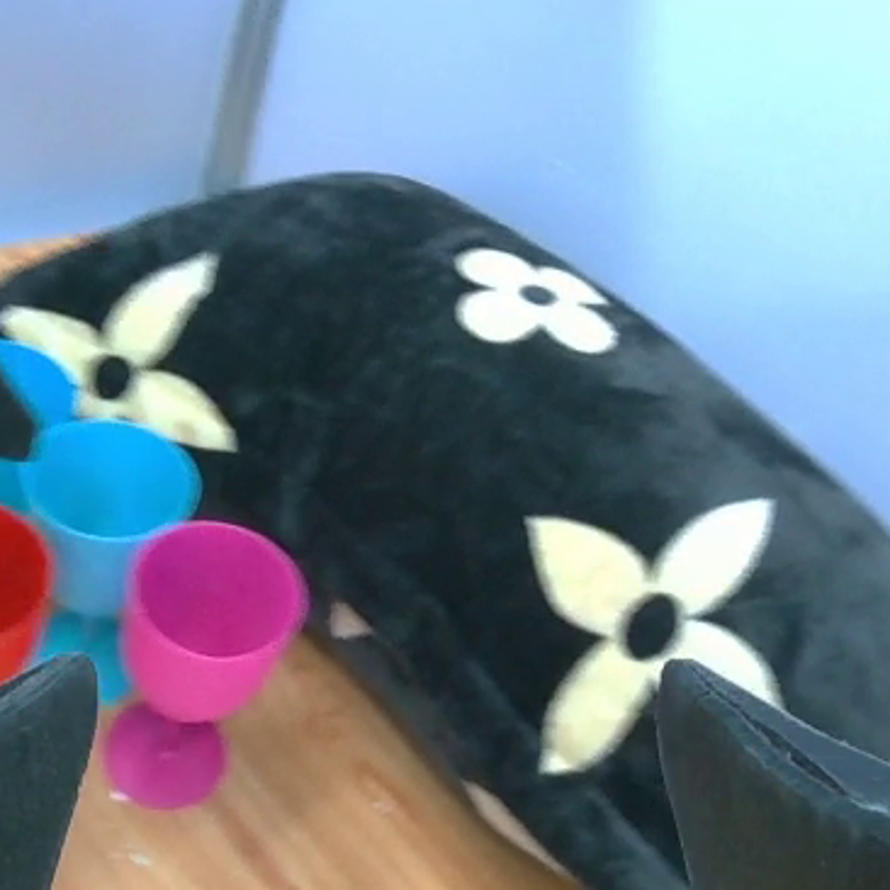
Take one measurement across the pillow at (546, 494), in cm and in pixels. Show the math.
True span ≈ 28.7 cm
Edges: (365, 678), (688, 351)
Span in pixels = sqrt((688 - 365)^2 + (678 - 351)^2) = 460 px
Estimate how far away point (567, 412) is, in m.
0.52
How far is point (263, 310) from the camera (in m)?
0.56
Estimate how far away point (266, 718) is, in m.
0.61
